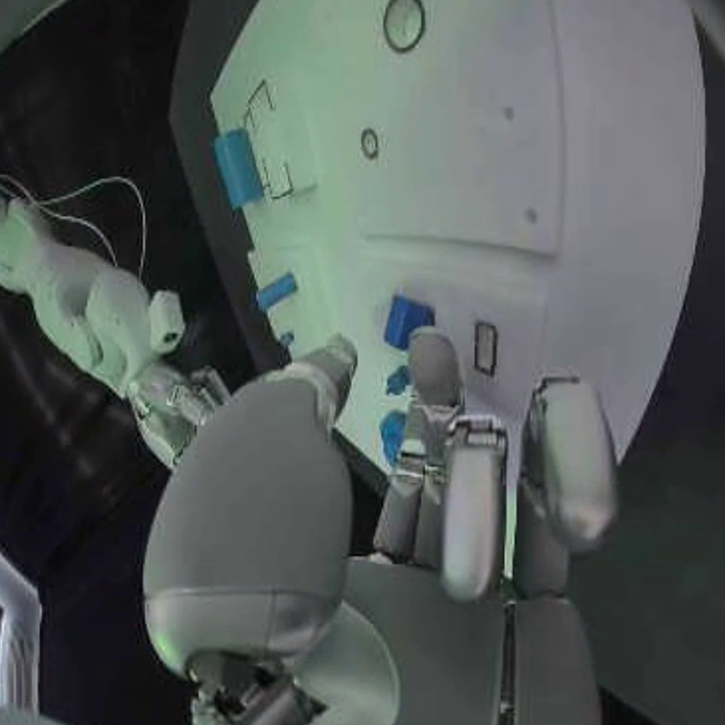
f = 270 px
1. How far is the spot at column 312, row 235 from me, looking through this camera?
209 mm
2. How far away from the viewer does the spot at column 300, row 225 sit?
218 mm
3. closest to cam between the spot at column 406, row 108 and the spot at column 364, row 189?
the spot at column 406, row 108
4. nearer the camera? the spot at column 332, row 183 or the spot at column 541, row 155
the spot at column 541, row 155
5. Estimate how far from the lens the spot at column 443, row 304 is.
135 mm
